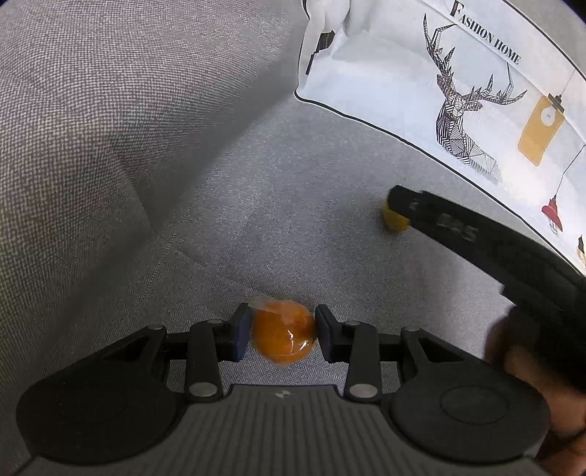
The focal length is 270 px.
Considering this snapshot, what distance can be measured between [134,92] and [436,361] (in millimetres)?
137

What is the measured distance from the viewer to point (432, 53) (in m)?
0.254

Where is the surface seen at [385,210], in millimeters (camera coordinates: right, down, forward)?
(82, -28, 212)

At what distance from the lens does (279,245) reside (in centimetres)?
20.1

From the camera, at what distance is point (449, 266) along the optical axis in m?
0.222

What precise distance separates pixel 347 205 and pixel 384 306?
0.088 m

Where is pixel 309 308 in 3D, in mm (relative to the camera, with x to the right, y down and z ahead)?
(17, 45, 187)

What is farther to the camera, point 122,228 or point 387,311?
point 387,311

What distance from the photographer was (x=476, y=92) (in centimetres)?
27.0

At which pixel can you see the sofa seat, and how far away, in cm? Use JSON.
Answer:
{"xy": [227, 205], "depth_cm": 20.1}

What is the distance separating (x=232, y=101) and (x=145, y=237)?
9.1 centimetres

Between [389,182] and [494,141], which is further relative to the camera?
[494,141]

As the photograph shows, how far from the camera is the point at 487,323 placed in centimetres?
20.8

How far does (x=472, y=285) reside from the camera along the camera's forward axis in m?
0.220

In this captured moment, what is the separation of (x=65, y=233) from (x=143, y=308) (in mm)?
110

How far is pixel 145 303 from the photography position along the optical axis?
0.542 ft

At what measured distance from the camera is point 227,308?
17.8 cm

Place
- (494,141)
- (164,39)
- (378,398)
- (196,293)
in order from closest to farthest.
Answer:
(378,398) < (164,39) < (196,293) < (494,141)

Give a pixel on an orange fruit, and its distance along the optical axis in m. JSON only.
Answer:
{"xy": [284, 335], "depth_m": 0.131}
